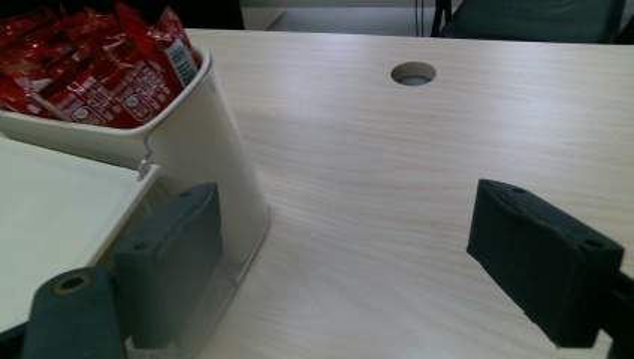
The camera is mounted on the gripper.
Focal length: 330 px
<question>How much distance separates the camera from the surface at (362, 50)? [centimetres] A rough figure will do.</question>
<answer>42 cm</answer>
<question>From where the camera sits, does the surface at (482, 295) lie nearer than the surface at (313, 231)?</question>
<answer>Yes</answer>
<question>So how far is the surface at (362, 50) from the surface at (580, 89)? [centimetres] A rough figure will do.</question>
<answer>24 cm</answer>
<question>Check: the surface at (580, 89) nearer than 58 cm to camera?</question>
<answer>Yes</answer>
<question>what is distance of the surface at (228, 262) to the camera
[centimetres] A rough figure will do.</question>
<answer>22 cm</answer>
